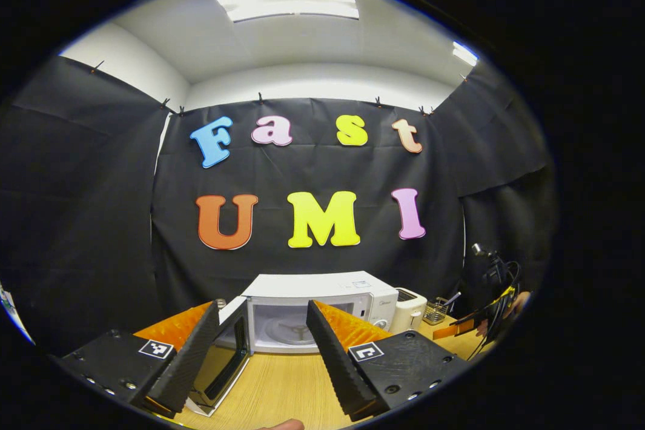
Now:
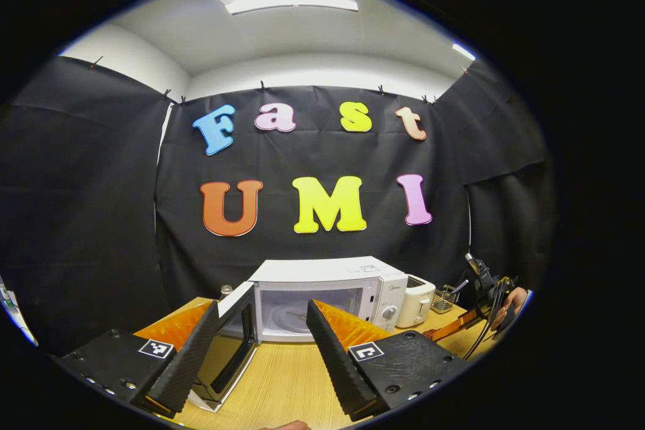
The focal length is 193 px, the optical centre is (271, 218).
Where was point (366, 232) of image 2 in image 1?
[359, 247]
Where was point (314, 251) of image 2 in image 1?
[307, 266]
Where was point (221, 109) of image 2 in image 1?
[218, 121]
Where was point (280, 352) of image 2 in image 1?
[272, 363]
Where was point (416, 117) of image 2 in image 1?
[412, 130]
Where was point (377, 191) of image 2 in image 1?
[371, 206]
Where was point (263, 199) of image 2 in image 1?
[258, 214]
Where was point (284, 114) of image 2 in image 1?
[281, 127]
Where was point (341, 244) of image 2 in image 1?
[334, 259]
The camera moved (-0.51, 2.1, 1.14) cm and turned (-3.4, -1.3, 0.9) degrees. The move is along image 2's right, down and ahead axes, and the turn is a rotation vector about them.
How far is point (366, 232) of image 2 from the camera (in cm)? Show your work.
Same point in image 1: (359, 247)
Lens distortion: too large to triangulate
Estimated depth ≈ 81.0 cm
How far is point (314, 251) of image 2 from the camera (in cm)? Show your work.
Same point in image 1: (307, 266)
Lens distortion: too large to triangulate
Estimated depth ≈ 83.7 cm
